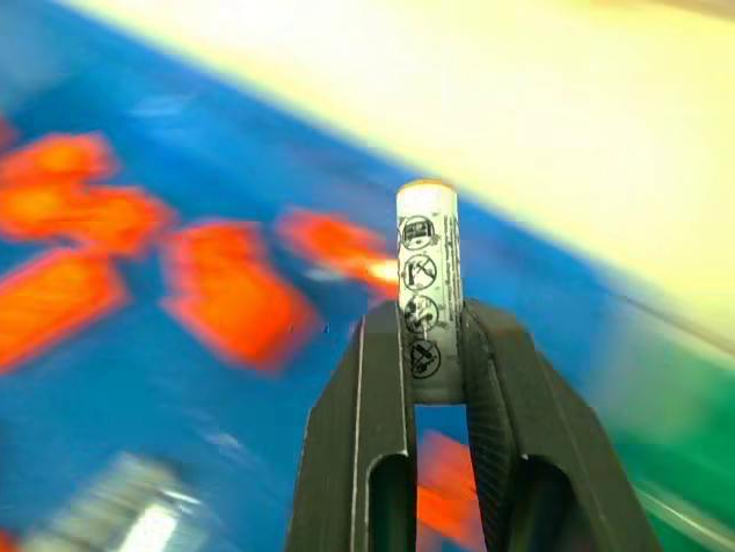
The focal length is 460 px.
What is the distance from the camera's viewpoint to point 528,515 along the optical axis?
0.062 meters

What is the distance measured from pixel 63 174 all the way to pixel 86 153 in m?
0.015

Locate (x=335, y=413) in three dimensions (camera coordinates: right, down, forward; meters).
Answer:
(-0.005, 0.020, 0.065)

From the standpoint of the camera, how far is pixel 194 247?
203 millimetres

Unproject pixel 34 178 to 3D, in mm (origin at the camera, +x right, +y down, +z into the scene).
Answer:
(-166, -49, 223)

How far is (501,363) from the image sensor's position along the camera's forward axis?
0.230ft

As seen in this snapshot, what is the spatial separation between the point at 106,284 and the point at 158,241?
0.029 metres

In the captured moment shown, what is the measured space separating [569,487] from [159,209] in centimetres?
20.8

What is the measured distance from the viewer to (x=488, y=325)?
0.080 m

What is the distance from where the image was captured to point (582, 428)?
6.2 centimetres

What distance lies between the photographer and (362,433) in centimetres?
6.1

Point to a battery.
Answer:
(428, 290)

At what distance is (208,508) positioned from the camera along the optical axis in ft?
0.528

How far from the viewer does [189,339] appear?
184 mm

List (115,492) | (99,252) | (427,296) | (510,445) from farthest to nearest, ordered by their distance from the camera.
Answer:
1. (99,252)
2. (115,492)
3. (427,296)
4. (510,445)

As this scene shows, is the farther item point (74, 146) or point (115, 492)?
point (74, 146)

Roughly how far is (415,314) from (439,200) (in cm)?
2.7

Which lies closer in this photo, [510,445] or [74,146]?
[510,445]
